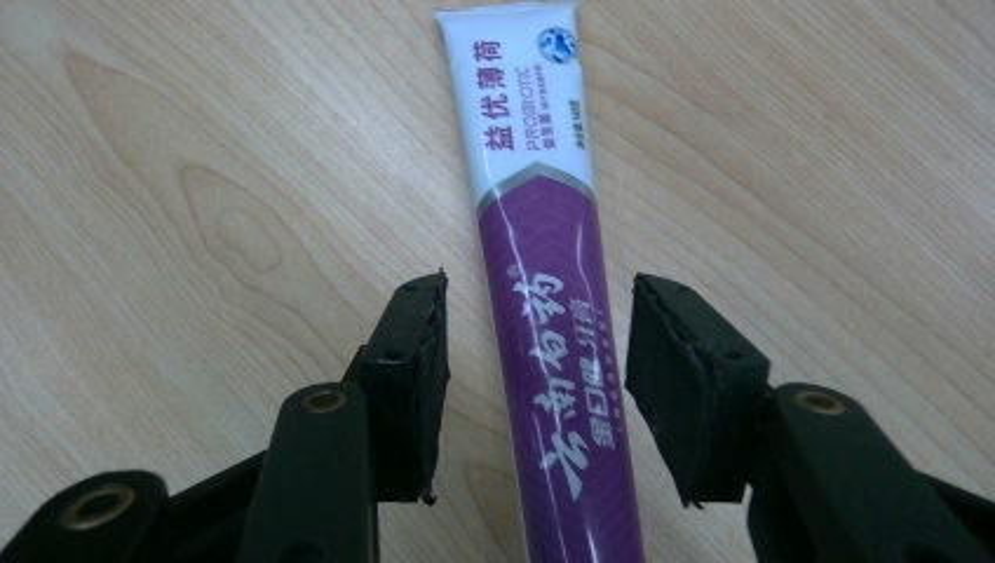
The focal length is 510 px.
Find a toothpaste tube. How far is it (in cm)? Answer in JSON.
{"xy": [540, 292], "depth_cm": 13.0}
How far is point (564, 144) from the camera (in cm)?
14.6
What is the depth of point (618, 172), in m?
0.161
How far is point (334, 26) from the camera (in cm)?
16.8
